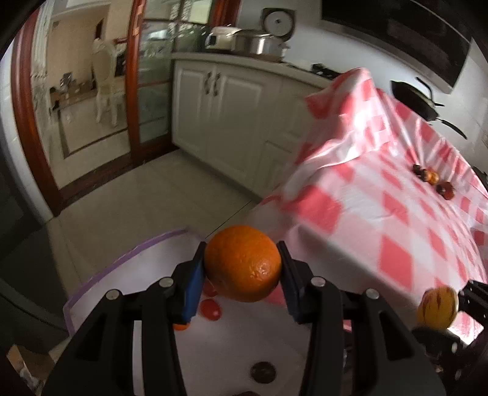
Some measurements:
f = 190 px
the orange @ (242,263) physical width (centimetres): 4
nearest pick (the white purple-edged bin @ (100,274), the orange @ (242,263)): orange
